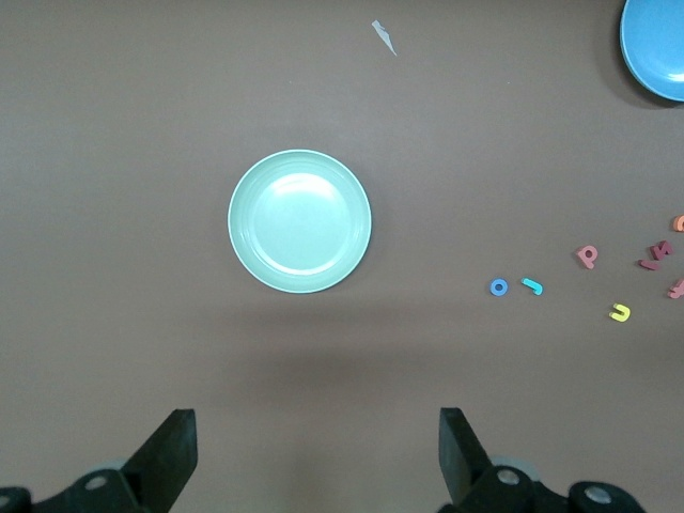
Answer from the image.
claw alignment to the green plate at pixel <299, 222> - left: 55 mm / up: 79 mm
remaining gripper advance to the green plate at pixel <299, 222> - 434 mm
